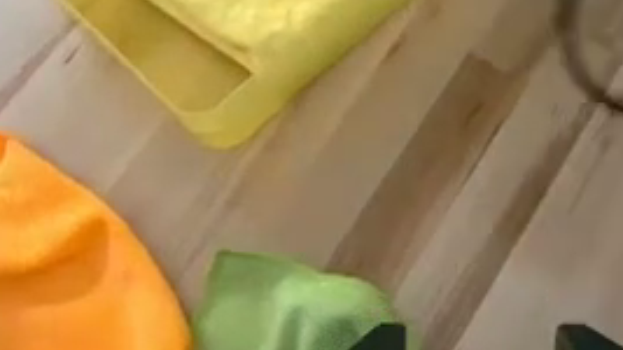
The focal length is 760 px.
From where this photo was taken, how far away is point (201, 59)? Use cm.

roughly 50 centimetres

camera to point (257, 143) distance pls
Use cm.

roughly 47 centimetres

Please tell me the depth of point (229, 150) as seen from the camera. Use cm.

roughly 47 centimetres

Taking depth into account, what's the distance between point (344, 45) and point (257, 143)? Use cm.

roughly 8 centimetres

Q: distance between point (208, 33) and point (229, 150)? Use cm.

roughly 8 centimetres

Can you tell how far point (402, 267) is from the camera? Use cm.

roughly 43 centimetres

